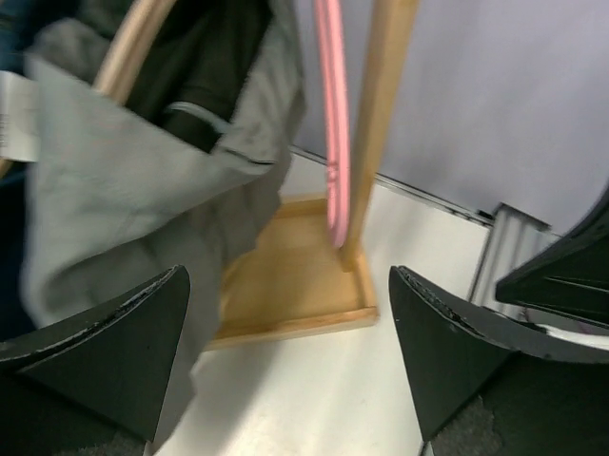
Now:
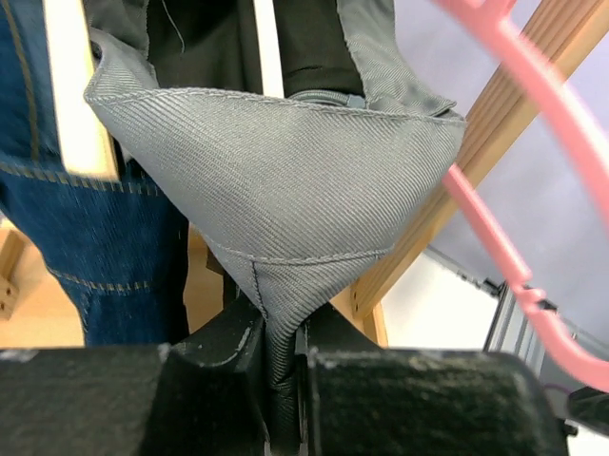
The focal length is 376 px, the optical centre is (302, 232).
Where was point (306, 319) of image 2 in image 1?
on the gripper
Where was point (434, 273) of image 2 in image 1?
[422, 214]
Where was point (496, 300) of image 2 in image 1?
[488, 229]
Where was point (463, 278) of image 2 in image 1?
[454, 213]
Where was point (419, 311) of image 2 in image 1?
[409, 252]
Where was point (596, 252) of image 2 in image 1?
[572, 161]
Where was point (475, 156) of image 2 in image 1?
[373, 92]
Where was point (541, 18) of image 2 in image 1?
out of view
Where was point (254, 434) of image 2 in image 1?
on the gripper
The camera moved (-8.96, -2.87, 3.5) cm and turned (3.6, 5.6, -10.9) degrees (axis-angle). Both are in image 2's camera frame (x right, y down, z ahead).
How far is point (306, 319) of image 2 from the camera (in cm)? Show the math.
Match in image 1: it moves with the camera, so can't triangulate
Depth by eye ~ 9.1 cm
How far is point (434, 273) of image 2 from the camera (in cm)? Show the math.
Match in image 1: (422, 214)
Lens distortion: small
Without the rotation = (422, 214) rotated by (-3.6, -5.6, 10.9) degrees = (382, 257)
Shift in x = 382 - 434 = -52 px
Pixels from centre = 382 - 302 = 80 px
Depth = (focal length * move right - pixels from centre * move ahead) / shift = (376 * (-8.96) - 80 * 3.5) / (-52) = (-3368.96 - 280) / (-52) = -3648.96 / (-52) = 70.2 cm
